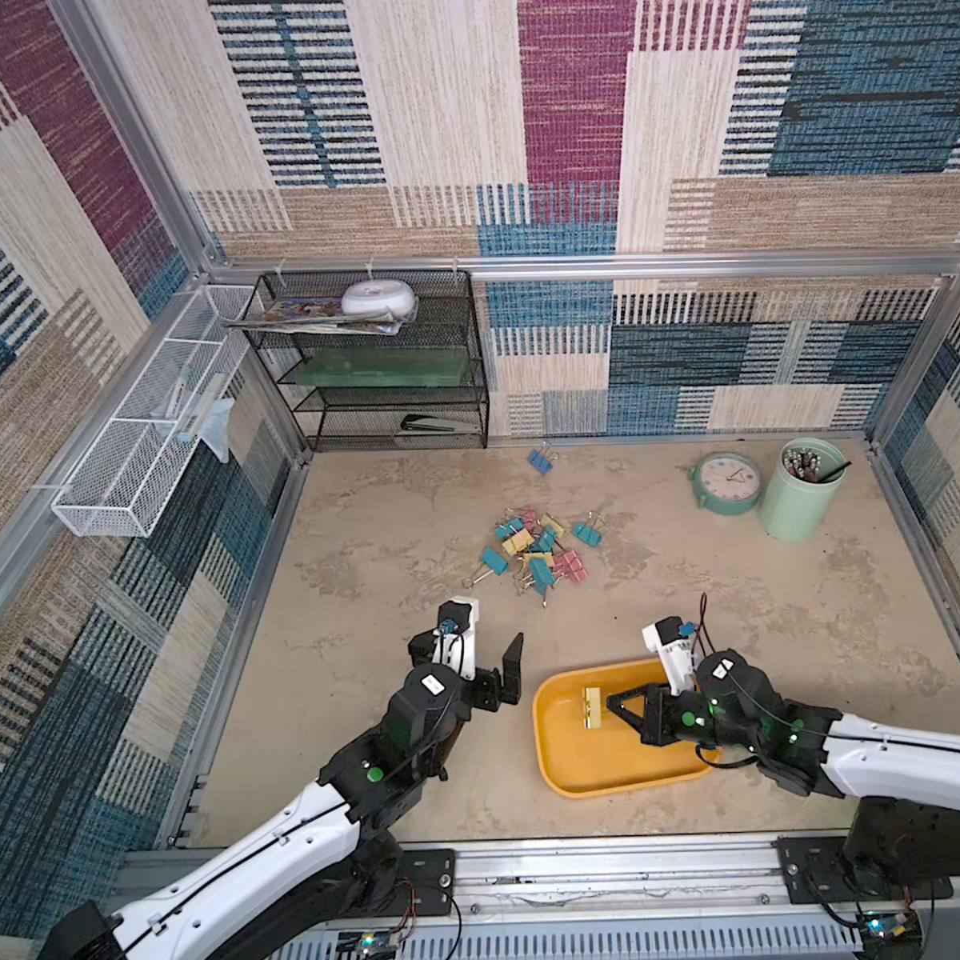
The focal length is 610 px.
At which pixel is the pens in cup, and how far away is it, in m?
(807, 466), 0.951 m
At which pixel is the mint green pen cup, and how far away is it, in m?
(796, 502), 0.990 m
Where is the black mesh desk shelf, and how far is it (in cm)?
(387, 359), 109.1 cm
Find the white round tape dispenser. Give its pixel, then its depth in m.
(370, 299), 0.913 m
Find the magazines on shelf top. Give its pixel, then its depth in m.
(317, 314), 0.933 m
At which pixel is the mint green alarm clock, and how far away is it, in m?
(722, 483), 1.125 m
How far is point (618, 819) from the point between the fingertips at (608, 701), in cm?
15.9
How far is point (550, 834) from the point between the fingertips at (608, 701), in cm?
18.8
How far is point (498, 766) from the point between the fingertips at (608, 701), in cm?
19.1
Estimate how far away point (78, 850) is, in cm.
70.0
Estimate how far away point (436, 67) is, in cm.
75.1
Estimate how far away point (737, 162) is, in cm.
85.3
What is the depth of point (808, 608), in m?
0.988
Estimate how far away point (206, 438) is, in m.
0.775
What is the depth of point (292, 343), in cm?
105.7
